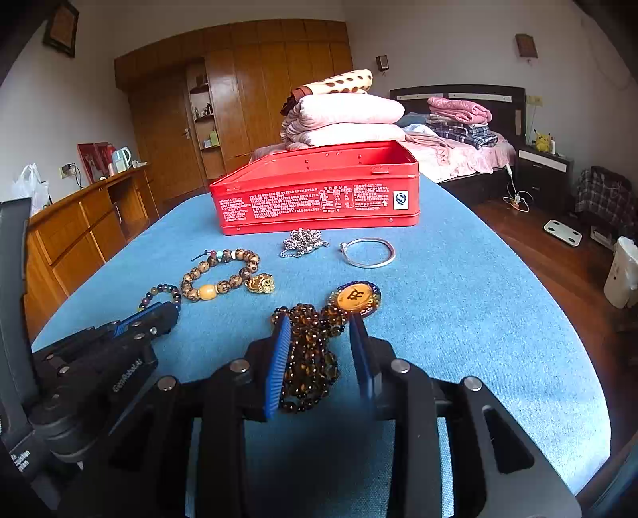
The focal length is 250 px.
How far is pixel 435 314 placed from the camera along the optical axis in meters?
0.143

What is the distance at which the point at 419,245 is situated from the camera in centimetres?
21.5

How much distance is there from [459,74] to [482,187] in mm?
1518

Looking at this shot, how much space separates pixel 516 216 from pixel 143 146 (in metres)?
4.678

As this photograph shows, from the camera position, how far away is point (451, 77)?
182.4cm

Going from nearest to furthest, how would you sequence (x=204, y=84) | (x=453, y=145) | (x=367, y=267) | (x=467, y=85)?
(x=367, y=267) < (x=453, y=145) < (x=467, y=85) < (x=204, y=84)

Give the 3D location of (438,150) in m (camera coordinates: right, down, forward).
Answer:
(0.680, -0.635, 1.177)

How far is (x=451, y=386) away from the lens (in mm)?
68

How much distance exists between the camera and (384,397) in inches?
2.64

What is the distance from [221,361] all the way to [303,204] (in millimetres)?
181

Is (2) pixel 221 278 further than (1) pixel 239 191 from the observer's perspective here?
No

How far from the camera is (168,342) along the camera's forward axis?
0.494 ft

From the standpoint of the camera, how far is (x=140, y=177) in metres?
1.636

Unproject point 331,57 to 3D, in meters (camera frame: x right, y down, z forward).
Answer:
(0.181, -3.212, 2.879)

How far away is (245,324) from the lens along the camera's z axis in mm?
161

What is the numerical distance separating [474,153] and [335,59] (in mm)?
3082

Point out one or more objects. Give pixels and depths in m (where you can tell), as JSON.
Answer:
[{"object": "round pendant", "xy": [355, 298], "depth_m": 0.156}, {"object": "scale", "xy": [562, 233]}, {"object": "silver chain", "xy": [303, 241]}, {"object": "silver bangle", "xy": [369, 252]}, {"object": "brown wooden bead bracelet", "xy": [221, 275]}, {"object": "open red tin box", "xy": [319, 199], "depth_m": 0.253}]

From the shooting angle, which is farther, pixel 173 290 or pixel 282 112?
pixel 282 112
